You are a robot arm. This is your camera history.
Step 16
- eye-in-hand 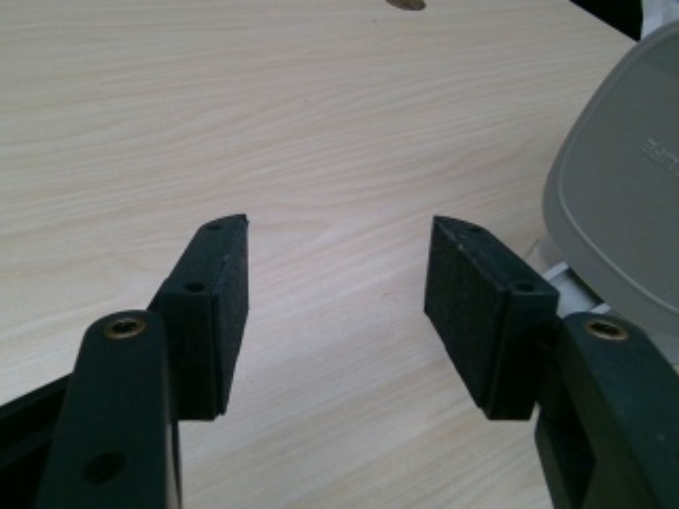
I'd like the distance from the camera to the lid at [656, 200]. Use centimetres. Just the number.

13.9

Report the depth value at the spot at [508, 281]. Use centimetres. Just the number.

8.4

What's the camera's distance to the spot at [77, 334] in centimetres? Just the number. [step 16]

21.2

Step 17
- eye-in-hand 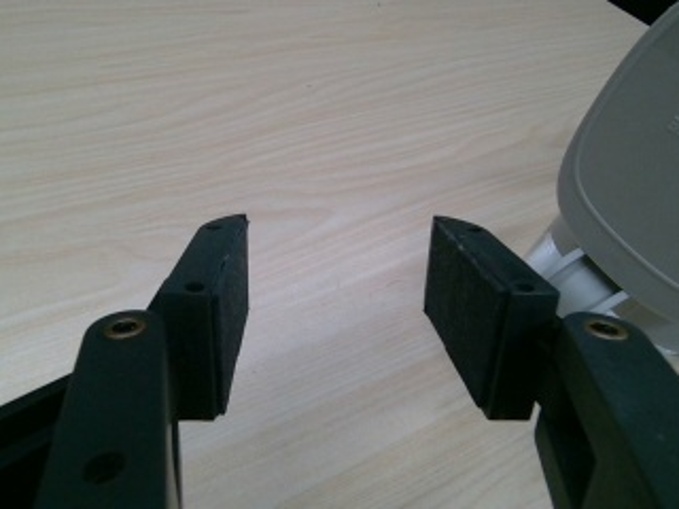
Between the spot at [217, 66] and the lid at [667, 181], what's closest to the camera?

lid at [667, 181]

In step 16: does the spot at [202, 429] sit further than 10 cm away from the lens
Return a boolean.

true

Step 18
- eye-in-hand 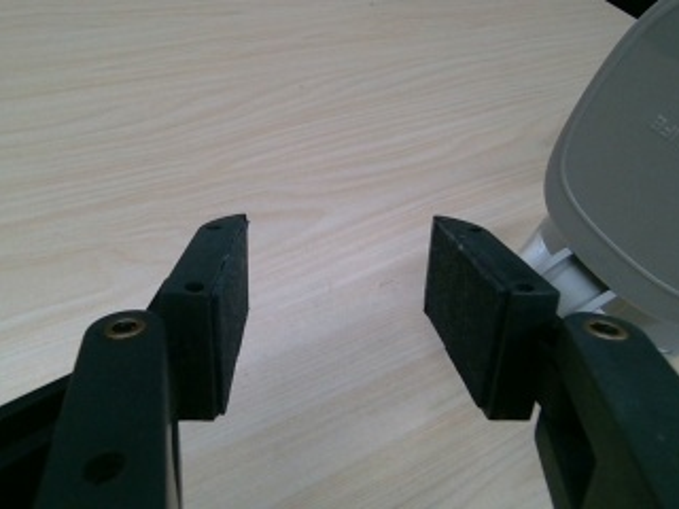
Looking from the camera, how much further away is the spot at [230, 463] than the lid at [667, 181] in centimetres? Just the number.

5.5

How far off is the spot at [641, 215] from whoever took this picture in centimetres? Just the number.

14.0

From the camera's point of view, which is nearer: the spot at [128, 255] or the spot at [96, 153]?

spot at [128, 255]

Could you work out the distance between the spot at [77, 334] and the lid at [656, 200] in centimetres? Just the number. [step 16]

23.6

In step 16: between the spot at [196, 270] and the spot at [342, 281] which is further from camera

spot at [342, 281]

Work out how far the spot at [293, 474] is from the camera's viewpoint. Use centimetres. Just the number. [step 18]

18.8

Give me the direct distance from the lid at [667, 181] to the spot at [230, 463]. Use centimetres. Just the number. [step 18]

18.0

